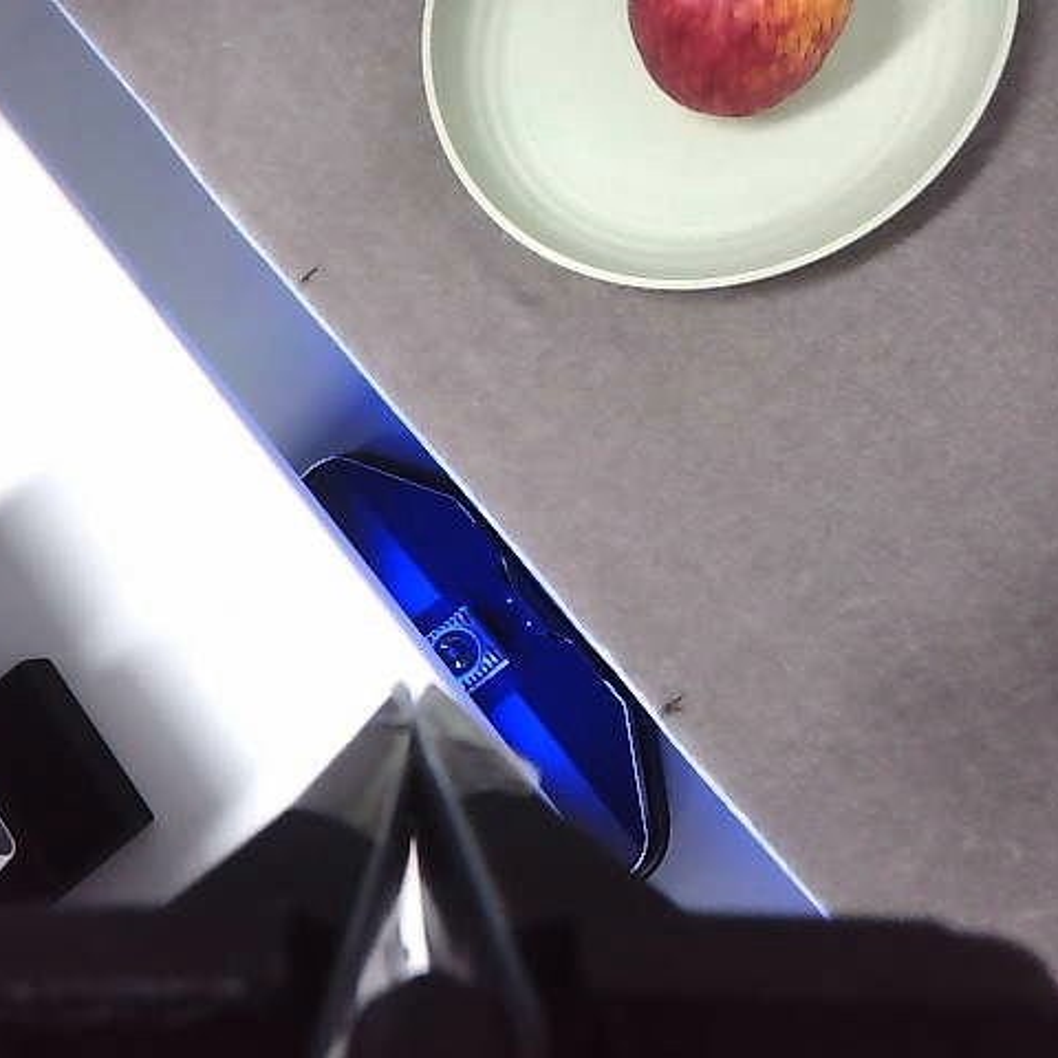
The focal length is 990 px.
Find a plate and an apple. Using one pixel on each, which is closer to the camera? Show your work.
Plate: pixel (666, 188), depth ≈ 37.0 cm
Apple: pixel (737, 45), depth ≈ 31.2 cm
Compare the depths: 31.2 < 37.0
Closer to the camera: apple
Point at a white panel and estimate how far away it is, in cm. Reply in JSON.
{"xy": [23, 439], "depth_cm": 41.9}
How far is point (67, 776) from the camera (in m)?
0.386
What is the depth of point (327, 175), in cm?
40.6
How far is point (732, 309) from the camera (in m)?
0.361
